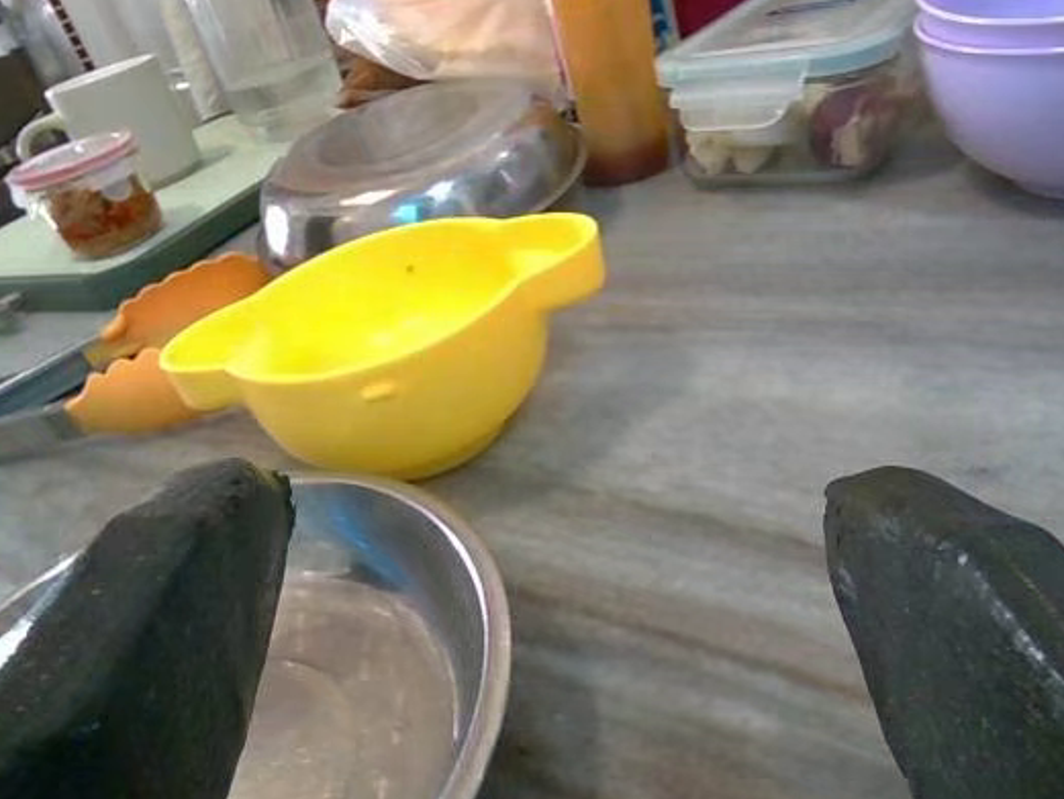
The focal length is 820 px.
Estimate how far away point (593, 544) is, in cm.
22.3
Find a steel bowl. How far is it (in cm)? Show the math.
Pixel: (442, 148)
Edges: (261, 200), (574, 126)
Size in the image = √((574 − 261)² + (200 − 126)²) = 322 px
Actual size ≈ 15.7 cm
Depth = focal length × actual size / size in the image = 820 × 15.7 / 322 = 40.0 cm
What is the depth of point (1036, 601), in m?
0.06
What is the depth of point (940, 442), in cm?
21.9
